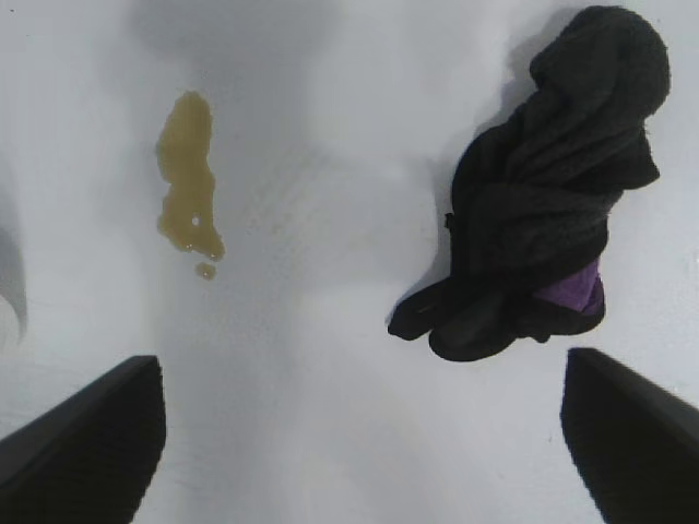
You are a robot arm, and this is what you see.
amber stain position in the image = (189, 180)
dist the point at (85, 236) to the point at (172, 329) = 7.0 centimetres
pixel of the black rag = (545, 195)
